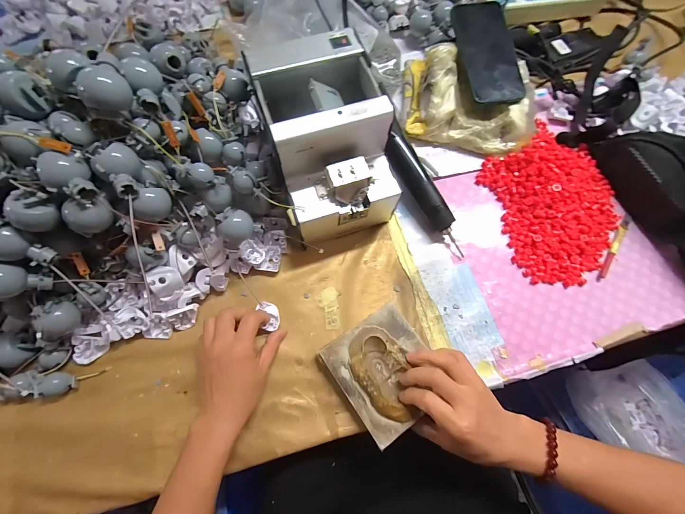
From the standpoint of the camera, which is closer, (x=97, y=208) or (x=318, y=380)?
(x=97, y=208)

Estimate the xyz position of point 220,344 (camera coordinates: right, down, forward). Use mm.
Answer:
(-125, 90, 312)

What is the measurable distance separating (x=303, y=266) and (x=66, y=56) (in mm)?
299

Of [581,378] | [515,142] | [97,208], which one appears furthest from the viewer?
[581,378]

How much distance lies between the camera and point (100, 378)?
0.349 metres

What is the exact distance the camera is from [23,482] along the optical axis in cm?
31.1

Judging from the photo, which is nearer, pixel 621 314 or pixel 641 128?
pixel 621 314

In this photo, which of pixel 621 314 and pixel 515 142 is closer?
pixel 621 314

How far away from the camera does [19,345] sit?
33.5 centimetres

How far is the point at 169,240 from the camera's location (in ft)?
1.105

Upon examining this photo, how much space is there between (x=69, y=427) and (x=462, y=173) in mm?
589

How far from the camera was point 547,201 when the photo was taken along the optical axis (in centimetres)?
42.1

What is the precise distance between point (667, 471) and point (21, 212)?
595mm

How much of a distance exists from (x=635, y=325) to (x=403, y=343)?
0.311m

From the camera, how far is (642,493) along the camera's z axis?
255 millimetres

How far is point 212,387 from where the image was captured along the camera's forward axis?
0.304m

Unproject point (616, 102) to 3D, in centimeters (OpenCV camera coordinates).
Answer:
(44.3, -25.0, 49.1)

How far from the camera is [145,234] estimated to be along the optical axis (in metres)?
0.317

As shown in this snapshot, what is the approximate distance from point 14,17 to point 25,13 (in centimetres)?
2.0

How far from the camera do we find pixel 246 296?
1.246ft

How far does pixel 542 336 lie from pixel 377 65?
1.524ft

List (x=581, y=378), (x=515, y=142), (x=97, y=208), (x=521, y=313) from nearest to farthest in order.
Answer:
(x=97, y=208)
(x=521, y=313)
(x=515, y=142)
(x=581, y=378)

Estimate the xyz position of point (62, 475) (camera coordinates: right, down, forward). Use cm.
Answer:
(-29.2, 22.8, 31.7)
